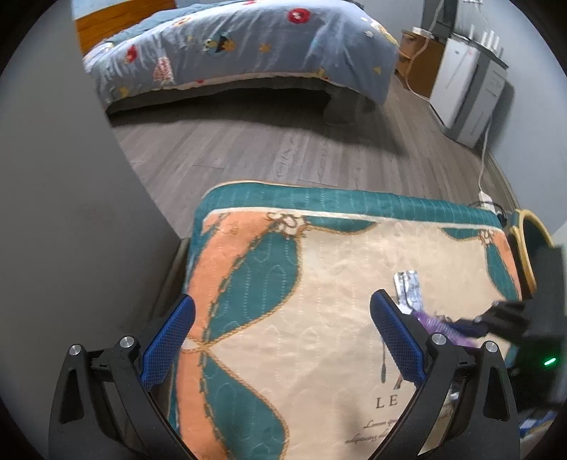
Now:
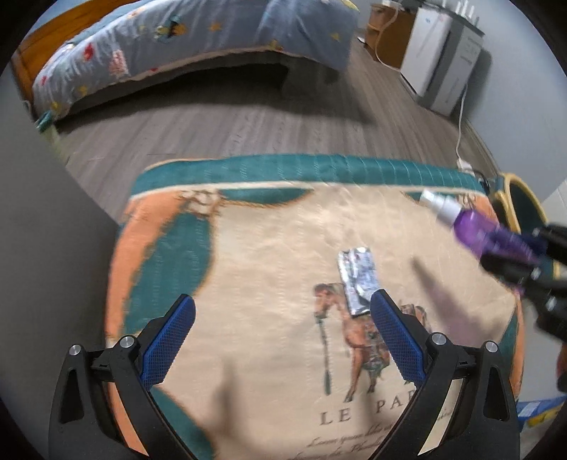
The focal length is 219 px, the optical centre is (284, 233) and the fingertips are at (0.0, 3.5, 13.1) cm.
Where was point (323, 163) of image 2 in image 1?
[383, 201]
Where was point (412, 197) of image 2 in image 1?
[446, 232]
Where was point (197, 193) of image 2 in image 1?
[284, 216]
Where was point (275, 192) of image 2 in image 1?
[349, 222]
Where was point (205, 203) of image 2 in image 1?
[292, 225]
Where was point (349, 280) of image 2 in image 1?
[402, 294]
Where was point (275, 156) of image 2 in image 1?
[346, 191]
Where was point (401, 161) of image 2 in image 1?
[438, 201]
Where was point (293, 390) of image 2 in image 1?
[358, 379]
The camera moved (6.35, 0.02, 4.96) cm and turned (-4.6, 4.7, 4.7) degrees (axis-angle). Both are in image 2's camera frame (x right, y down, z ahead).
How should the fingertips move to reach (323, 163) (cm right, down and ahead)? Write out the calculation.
Same point in image 1: (383, 201)
Lens distortion: too large to triangulate
Estimated depth ≈ 22.4 cm
Right of the camera ≈ 4.2 cm
Down from the camera ≈ -7.5 cm
From the fingertips = (right, down, depth) - fingertips = (4.2, -7.5, 22.4) - (0.0, 3.5, 13.1) = (4.2, -11.0, 9.3) cm
Would closing now pinch that exact spot? no
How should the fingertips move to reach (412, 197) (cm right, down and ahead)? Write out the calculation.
Same point in image 1: (446, 232)
Lens distortion: too large to triangulate
Estimated depth ≈ 21.8 cm
Right of the camera ≈ 14.8 cm
Down from the camera ≈ -4.2 cm
From the fingertips = (right, down, depth) - fingertips = (14.8, -4.2, 21.8) - (0.0, 3.5, 13.1) = (14.8, -7.7, 8.7) cm
Would closing now pinch that exact spot? no
